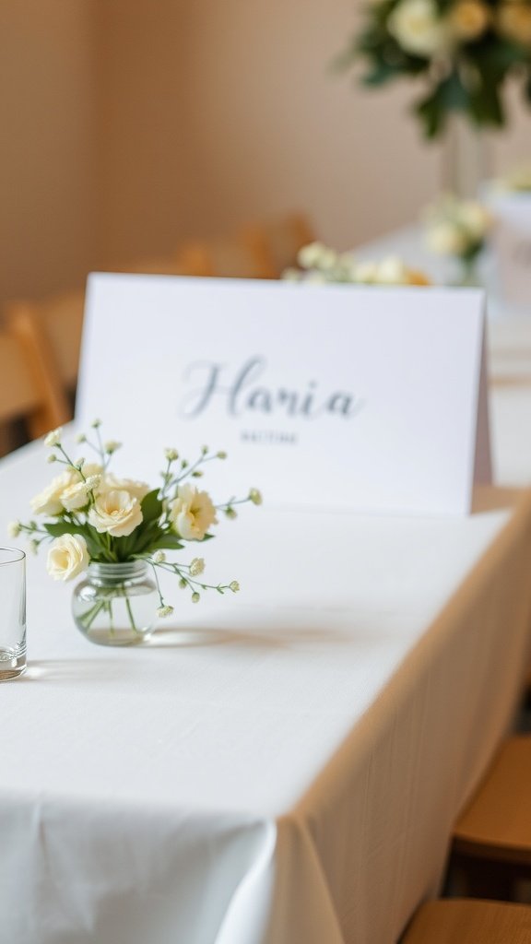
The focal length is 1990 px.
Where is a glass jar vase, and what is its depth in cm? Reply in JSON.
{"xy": [116, 603], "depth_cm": 138.4}
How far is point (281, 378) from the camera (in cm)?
166.4
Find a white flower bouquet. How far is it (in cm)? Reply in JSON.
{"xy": [124, 532], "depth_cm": 134.4}
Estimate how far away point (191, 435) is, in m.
1.69
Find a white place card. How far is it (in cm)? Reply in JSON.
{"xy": [295, 387], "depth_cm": 166.1}
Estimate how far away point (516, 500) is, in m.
1.70
